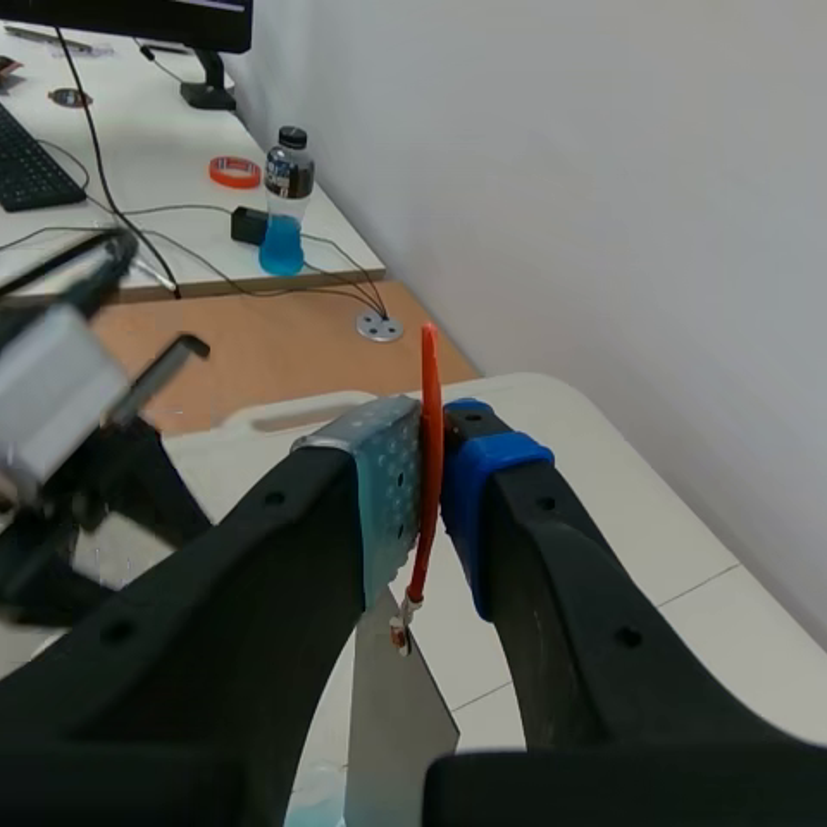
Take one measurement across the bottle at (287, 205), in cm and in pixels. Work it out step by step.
True span ~ 22.8 cm
Opposite edges: (283, 275), (293, 127)
Span in the image = sqrt((293 - 283)**2 + (275 - 127)**2) = 148 px
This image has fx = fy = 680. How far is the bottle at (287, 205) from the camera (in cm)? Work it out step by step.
Depth = focal length * true span / span in the image = 680 * 22.8 / 148 = 104.8 cm
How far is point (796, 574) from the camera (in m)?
0.663
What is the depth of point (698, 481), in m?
0.740
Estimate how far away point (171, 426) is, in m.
0.796
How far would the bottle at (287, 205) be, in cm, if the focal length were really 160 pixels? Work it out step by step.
Depth = focal length * true span / span in the image = 160 * 22.8 / 148 = 24.6 cm
